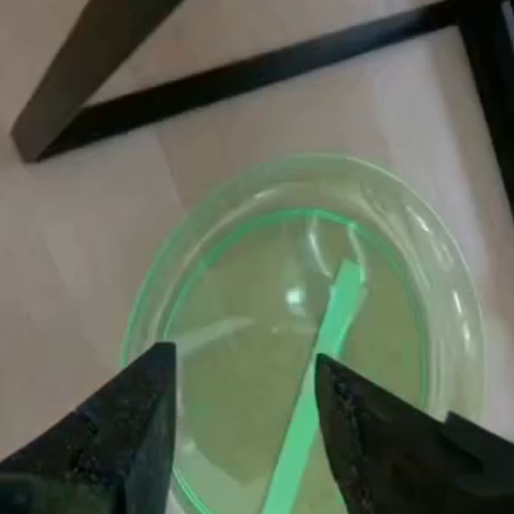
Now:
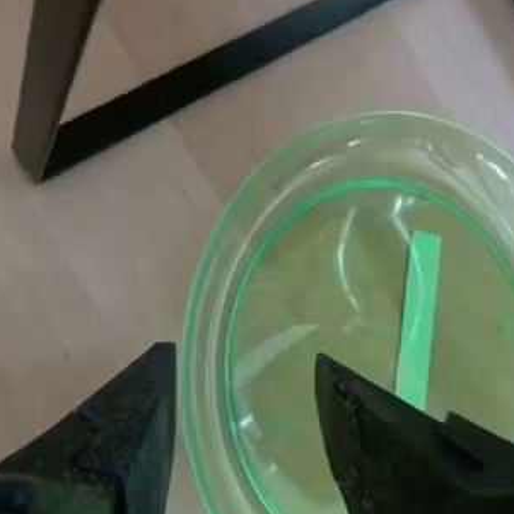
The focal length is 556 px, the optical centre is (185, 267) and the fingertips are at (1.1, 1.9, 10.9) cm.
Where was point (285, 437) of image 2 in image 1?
[206, 416]
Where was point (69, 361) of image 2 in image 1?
[30, 322]
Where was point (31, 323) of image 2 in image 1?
[3, 285]
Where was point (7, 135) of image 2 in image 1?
[12, 118]
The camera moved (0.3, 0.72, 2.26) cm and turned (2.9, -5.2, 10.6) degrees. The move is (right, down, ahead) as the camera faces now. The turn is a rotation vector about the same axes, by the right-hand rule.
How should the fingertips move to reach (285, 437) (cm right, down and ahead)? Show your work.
Match in image 1: (206, 416)
Lens distortion: small
Without the rotation = (206, 416) rotated by (-2.9, 5.2, -10.6) degrees = (288, 437)
Shift in x = 288 - 285 = 3 px, too small to triangulate
Estimated depth ≈ 15.3 cm
Right of the camera = (x - centre x) * depth / focal length = (285 - 185) * 15.3 / 556 = 2.8 cm
Down from the camera = (y - centre y) * depth / focal length = (437 - 267) * 15.3 / 556 = 4.7 cm
Offset = (right, down, depth) - fingertips = (2.8, 4.7, 15.3) - (1.1, 1.9, 10.9) = (1.7, 2.8, 4.4) cm
Is that point where the fingertips would close? no
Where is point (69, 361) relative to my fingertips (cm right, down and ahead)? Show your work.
Match in image 1: (30, 322)
Lens distortion: small
Without the rotation = (30, 322) rotated by (-2.9, 5.2, -10.6) degrees = (97, 372)
Shift in x = 97 - 69 = 28 px
Pixels from centre = 97 - 185 = -88 px
Depth = (focal length * move right - pixels from centre * move ahead) / shift = (556 * 0.3 - (-88) * 2.26) / 28 = (166.8 - (-198.88)) / 28 = 365.68 / 28 = 13.1 cm
Right of the camera = (x - centre x) * depth / focal length = (69 - 185) * 13.1 / 556 = -2.7 cm
Down from the camera = (y - centre y) * depth / focal length = (361 - 267) * 13.1 / 556 = 2.2 cm
Offset = (right, down, depth) - fingertips = (-2.7, 2.2, 13.1) - (1.1, 1.9, 10.9) = (-3.8, 0.3, 2.2) cm
Is that point where the fingertips would close? no
